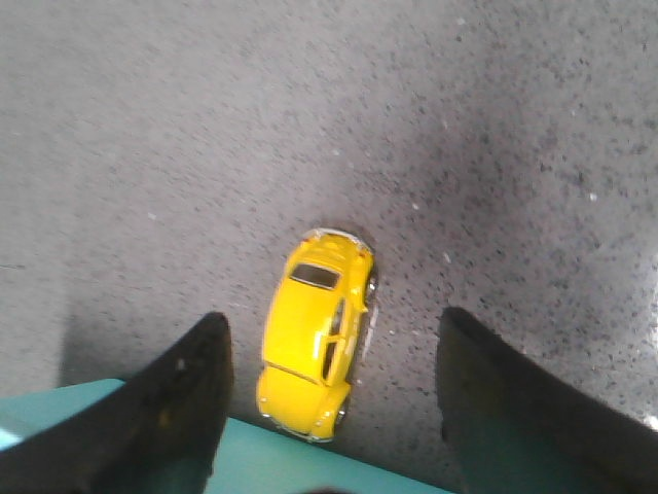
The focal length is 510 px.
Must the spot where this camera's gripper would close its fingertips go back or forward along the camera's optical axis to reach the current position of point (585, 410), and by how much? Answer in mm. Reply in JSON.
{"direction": "back", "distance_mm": 41}

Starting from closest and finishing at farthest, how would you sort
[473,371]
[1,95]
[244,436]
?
1. [473,371]
2. [244,436]
3. [1,95]

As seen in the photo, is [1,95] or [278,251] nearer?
[278,251]

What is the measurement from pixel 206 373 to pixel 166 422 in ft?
0.052

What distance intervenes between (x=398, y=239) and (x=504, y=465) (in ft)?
0.650

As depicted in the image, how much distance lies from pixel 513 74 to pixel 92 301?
0.308 meters

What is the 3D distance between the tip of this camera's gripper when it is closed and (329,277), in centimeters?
13.1

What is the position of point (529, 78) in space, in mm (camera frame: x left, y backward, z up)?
(-95, -243, 70)

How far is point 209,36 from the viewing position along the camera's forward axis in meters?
0.329

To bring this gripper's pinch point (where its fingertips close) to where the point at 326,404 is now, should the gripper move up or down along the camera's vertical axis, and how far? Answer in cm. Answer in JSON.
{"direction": "down", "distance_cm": 5.5}

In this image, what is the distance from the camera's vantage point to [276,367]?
0.255 m

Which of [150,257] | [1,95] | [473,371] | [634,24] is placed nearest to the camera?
[473,371]

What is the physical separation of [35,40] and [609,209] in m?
0.420

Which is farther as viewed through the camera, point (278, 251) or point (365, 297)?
point (278, 251)

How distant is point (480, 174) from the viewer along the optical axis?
0.250 metres

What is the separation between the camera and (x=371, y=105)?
0.908 feet

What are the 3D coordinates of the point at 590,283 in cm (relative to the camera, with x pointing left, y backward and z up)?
(-11.6, -22.8, -2.5)

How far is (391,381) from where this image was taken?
0.265 meters

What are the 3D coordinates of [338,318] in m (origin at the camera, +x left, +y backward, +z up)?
(-0.004, -0.246, -0.045)

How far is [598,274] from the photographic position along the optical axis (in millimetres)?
227

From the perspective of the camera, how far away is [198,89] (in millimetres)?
330

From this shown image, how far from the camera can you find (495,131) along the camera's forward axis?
24.8 cm

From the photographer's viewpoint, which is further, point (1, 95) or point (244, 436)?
point (1, 95)

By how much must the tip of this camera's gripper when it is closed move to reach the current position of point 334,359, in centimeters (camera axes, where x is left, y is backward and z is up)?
(-0.3, -13.3, -3.2)

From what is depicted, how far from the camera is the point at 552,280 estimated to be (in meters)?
0.234

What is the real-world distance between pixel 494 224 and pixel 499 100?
0.199ft

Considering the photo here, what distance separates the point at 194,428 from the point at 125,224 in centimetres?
30.4
